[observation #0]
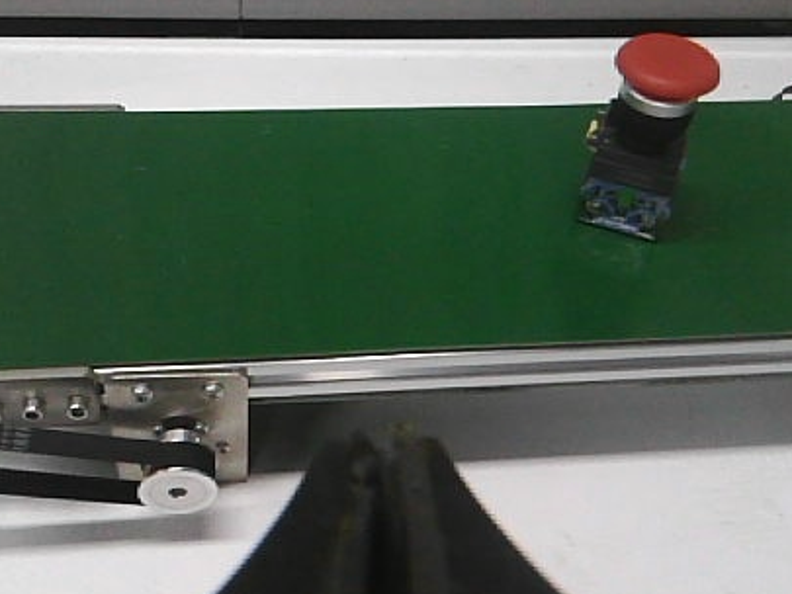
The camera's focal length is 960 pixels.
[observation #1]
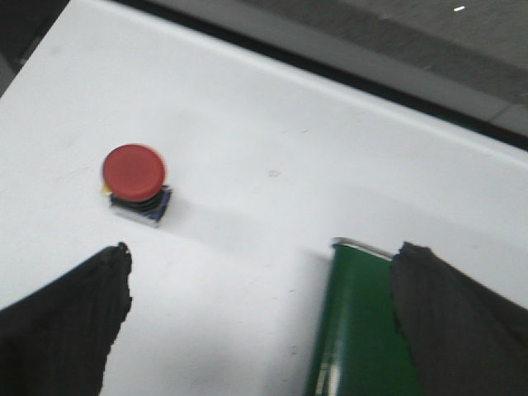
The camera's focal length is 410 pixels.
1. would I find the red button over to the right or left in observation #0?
right
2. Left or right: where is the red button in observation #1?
left
